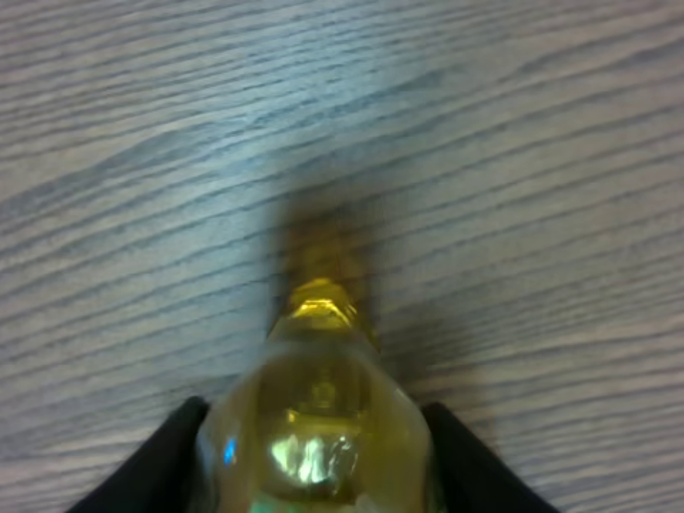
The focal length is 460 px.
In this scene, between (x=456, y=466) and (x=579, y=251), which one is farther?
(x=579, y=251)

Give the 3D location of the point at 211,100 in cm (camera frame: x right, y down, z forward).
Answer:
(-5.0, -6.0, 17.6)

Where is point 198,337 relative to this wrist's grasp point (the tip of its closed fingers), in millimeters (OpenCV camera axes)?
(-57, -1, 97)

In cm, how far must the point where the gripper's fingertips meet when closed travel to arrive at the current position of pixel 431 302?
10.8

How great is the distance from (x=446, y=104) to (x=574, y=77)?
5.1cm

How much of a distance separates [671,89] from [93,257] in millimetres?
240

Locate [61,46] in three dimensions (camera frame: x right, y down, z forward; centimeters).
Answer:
(-10.6, -7.9, 17.0)

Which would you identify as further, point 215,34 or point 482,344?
point 482,344

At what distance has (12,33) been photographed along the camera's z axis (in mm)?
168

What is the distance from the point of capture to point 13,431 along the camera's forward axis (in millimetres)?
196

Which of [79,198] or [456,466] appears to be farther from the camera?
[79,198]

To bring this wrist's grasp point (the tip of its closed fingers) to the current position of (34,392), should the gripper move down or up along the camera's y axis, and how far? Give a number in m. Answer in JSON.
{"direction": "down", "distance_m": 0.024}

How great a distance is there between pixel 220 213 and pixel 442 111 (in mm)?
96

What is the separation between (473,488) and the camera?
0.211 feet

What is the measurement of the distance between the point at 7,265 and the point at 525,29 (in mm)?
225

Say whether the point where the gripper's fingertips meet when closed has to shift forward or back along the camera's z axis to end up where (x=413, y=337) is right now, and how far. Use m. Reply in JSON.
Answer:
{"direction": "forward", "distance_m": 0.102}

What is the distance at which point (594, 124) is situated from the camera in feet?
0.60

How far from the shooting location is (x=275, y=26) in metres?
0.17

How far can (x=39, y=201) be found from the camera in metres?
0.18

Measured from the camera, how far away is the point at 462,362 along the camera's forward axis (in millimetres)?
200

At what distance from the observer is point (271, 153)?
0.18 meters

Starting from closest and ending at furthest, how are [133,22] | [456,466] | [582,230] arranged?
[456,466]
[133,22]
[582,230]

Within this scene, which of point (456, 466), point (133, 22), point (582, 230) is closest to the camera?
point (456, 466)

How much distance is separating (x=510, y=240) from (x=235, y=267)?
4.45 inches

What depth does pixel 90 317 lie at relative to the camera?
0.19m

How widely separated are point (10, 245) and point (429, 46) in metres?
0.18

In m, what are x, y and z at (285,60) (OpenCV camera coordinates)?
(-0.021, -0.075, 0.175)
